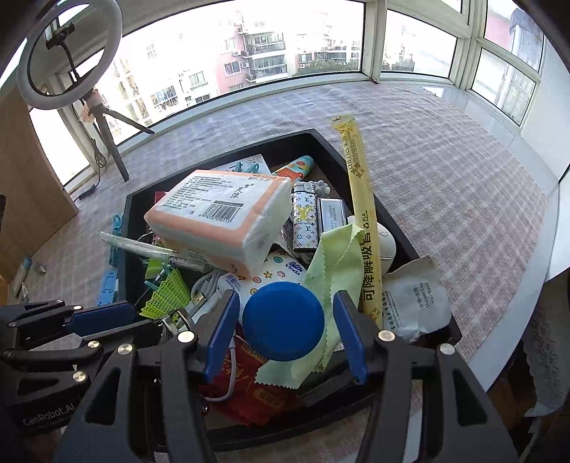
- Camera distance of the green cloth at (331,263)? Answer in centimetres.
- 15.6cm or so.
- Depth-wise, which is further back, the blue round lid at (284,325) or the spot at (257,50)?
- I'd go with the spot at (257,50).
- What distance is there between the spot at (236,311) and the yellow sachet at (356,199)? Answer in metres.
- That's roughly 0.130m.
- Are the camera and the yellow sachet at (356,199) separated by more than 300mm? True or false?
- False
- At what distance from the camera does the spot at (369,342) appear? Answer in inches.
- I'd estimate 2.9in.
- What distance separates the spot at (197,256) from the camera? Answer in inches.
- 6.9in from the camera.
